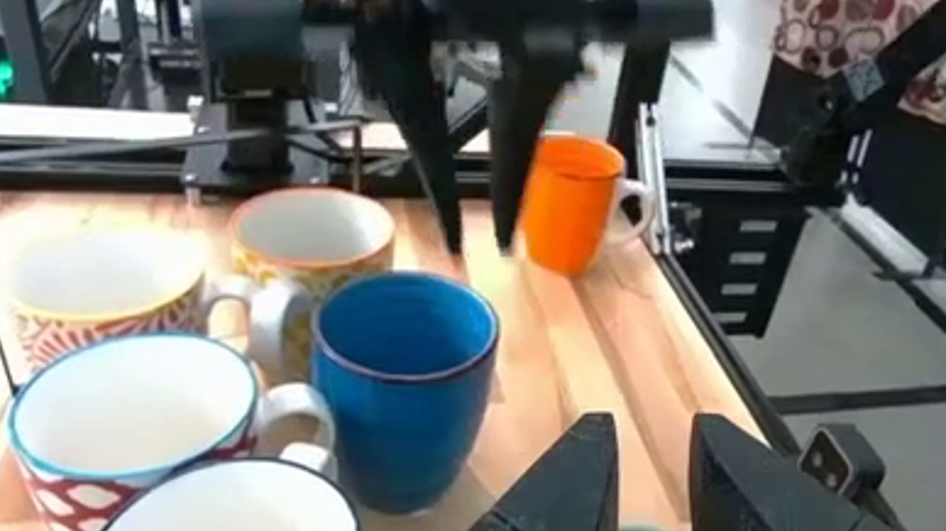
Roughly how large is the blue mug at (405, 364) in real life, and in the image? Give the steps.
Physical size ≈ 12.2 cm
Edge pixels: (405, 272), (405, 512)
Size in the image = 512 - 272 = 240 px
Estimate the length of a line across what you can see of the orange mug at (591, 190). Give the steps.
Physical size ≈ 11.8 cm
Edge pixels: (575, 273), (601, 141)
Size in the image = sqrt((601 - 575)^2 + (273 - 141)^2) = 135 px
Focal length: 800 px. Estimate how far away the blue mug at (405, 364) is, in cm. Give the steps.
Depth = focal length * physical size / size in the image = 800 * 12.2 / 240 = 40.7 cm
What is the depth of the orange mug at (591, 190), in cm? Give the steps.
Depth = focal length * physical size / size in the image = 800 * 11.8 / 135 = 69.9 cm
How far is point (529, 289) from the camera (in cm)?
68.9
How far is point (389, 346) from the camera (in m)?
0.414
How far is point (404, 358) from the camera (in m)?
0.421
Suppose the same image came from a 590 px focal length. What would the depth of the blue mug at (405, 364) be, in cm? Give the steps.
Depth = focal length * physical size / size in the image = 590 * 12.2 / 240 = 30.0 cm
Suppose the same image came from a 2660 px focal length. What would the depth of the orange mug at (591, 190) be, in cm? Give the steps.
Depth = focal length * physical size / size in the image = 2660 * 11.8 / 135 = 232.5 cm
